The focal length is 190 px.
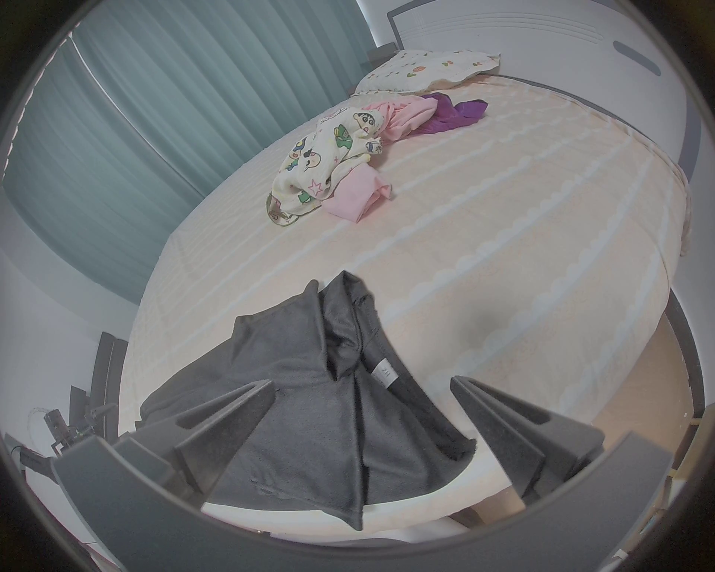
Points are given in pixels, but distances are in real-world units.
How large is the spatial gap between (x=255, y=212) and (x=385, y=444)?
0.51 meters

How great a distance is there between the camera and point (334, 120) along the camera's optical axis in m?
0.26

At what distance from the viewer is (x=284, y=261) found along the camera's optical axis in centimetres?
28.2

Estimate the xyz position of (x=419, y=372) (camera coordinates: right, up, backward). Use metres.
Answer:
(0.052, -0.071, -0.147)

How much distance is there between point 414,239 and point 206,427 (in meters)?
0.23

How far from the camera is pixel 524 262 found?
5.94 inches

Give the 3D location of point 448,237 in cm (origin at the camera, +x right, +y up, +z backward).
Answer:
(10.1, 5.4, -19.8)

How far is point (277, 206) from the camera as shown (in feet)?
1.01

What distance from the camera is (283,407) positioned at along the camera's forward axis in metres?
0.16

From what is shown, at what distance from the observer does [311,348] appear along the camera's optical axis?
17.1cm

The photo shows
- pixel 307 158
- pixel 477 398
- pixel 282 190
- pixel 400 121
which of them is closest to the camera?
pixel 477 398

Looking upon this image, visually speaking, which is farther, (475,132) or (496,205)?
(475,132)

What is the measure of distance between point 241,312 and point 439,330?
0.27 metres

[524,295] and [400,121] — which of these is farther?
[400,121]

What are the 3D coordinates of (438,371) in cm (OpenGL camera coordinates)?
(6.6, -6.9, -14.2)

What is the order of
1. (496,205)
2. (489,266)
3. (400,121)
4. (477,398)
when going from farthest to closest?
(400,121) > (496,205) > (489,266) > (477,398)

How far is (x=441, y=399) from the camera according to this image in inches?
5.15

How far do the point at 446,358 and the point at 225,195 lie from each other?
972mm

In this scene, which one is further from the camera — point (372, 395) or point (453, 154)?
point (453, 154)

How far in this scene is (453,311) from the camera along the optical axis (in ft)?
0.53

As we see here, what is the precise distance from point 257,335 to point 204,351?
0.499 ft

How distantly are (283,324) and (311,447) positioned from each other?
0.13 metres

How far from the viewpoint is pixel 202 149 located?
936mm
